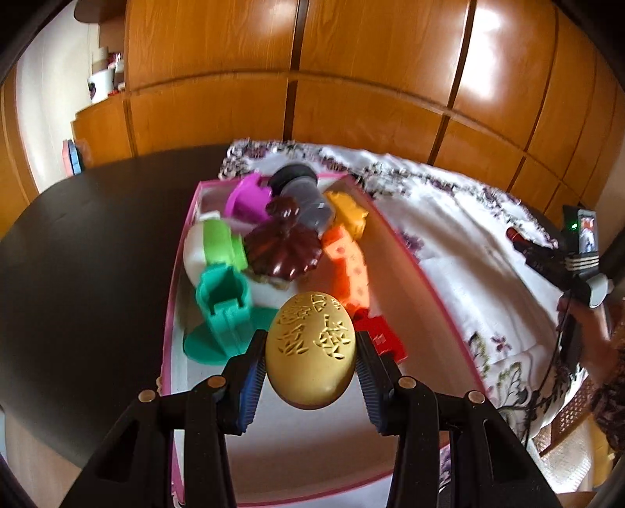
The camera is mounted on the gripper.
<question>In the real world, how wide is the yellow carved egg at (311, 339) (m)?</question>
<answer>0.039</answer>
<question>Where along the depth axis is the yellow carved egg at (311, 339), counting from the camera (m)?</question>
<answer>0.097</answer>
